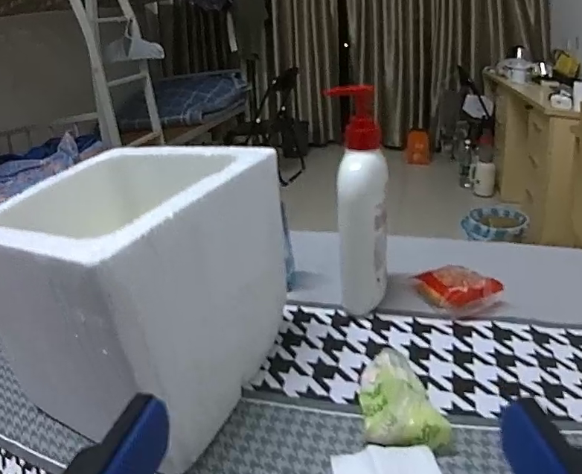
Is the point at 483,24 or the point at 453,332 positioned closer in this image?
the point at 453,332

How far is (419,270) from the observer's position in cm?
47.2

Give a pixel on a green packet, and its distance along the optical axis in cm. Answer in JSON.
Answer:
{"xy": [400, 402], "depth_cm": 26.2}

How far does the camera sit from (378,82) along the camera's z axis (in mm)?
3614

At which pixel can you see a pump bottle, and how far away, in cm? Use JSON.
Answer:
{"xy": [363, 223], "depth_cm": 37.0}

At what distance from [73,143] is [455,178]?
7.921 ft

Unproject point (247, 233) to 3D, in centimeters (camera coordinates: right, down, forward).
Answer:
(-2.9, -0.2, 30.2)

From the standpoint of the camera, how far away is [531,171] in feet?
6.028

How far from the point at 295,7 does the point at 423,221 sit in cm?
228.6

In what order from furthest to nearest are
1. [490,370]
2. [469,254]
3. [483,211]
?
[483,211] → [469,254] → [490,370]

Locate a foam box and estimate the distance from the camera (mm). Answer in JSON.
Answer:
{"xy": [140, 290], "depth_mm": 212}

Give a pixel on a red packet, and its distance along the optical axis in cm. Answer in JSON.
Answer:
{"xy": [458, 288], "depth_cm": 39.3}

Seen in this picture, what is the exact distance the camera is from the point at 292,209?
2689 mm

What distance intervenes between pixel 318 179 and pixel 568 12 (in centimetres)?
220.1

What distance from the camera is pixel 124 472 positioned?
0.275 feet

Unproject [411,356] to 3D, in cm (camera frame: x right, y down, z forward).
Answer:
(9.6, 9.6, 35.0)

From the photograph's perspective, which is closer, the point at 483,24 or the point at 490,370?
the point at 490,370

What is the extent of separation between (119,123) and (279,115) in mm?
1208

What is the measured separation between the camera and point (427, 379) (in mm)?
323

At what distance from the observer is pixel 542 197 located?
167.1 cm

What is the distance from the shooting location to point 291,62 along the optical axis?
3.732 m
